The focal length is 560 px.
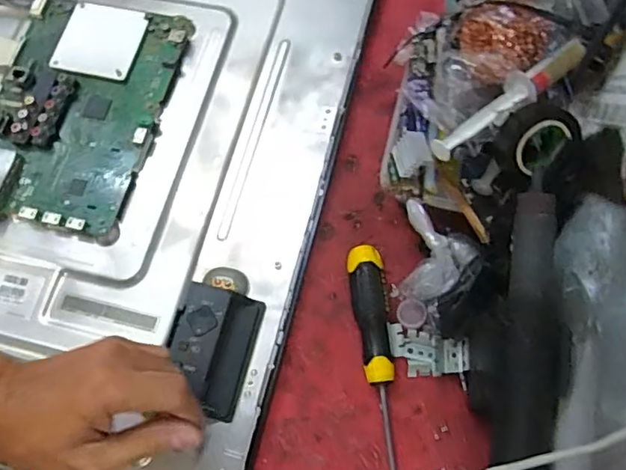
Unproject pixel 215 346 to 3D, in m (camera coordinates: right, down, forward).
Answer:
(-0.071, 0.081, 0.411)

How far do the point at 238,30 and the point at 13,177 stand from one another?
0.24 metres

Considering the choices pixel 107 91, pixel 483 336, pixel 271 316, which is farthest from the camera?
pixel 107 91

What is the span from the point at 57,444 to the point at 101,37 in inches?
14.66

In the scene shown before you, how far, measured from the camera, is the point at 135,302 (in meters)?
0.45

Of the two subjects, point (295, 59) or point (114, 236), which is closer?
point (114, 236)

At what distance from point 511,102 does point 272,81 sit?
0.715 feet

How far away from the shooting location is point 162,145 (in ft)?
1.63

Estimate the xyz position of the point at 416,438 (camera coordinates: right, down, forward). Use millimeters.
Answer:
(76, 150, 417)

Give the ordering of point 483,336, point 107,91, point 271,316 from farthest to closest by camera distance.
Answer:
point 107,91 > point 271,316 > point 483,336

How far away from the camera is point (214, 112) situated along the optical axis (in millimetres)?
502

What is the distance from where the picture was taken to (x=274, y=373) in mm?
428

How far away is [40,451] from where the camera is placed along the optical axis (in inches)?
11.72

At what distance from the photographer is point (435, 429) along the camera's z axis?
16.33 inches

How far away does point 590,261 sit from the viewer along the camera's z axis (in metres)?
0.36

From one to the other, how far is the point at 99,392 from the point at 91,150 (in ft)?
0.84

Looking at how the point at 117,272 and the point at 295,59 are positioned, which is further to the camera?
the point at 295,59

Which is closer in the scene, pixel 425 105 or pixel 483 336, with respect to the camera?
pixel 483 336

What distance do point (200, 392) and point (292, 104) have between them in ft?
0.84

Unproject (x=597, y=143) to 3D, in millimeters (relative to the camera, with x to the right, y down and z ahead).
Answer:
(188, -61, 373)

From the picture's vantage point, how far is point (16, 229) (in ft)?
1.55

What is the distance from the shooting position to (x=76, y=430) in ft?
0.96

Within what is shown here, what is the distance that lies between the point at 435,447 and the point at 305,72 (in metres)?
0.33
